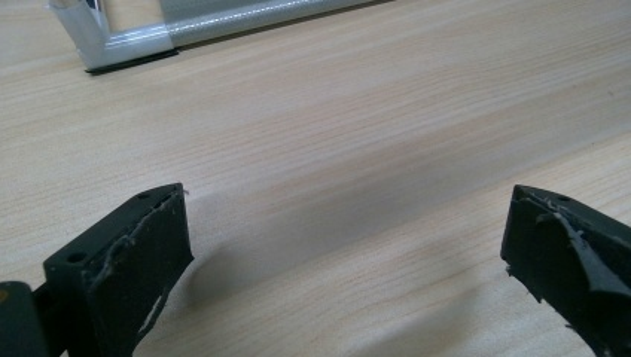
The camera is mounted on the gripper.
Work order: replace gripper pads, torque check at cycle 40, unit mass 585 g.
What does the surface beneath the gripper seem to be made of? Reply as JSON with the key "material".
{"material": "wood or wood-effect laminate"}
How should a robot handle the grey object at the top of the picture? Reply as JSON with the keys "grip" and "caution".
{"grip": "close gently on a narrow edge", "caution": "avoid snagging or peeling its shiny covering"}
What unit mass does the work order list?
585 g
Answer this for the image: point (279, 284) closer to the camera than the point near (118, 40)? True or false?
true
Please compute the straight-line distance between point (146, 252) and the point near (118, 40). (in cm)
11 cm
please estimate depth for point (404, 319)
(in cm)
10 cm
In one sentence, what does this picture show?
Two worn black gripper fingers reach over a pale wood-grain surface, with part of a shiny grey object, seemingly covered in tape, at the top edge.
